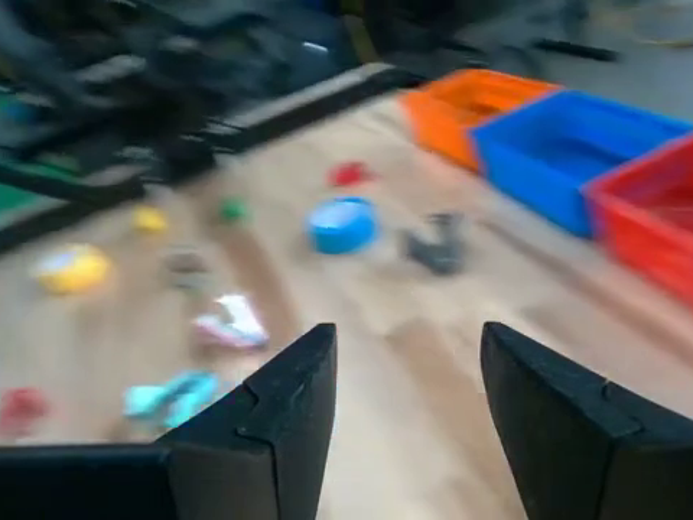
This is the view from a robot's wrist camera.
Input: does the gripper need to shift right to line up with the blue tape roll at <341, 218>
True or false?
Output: false
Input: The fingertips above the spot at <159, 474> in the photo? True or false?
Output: True.
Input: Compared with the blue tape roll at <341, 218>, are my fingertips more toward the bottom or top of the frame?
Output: The fingertips are nearer the bottom of the frame than the blue tape roll at <341, 218>.
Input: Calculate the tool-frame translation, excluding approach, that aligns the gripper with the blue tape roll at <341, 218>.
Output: It's 4.0 cm left and 6.1 cm down in the gripper's frame.
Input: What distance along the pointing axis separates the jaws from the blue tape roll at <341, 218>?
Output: Something like 32.6 cm.
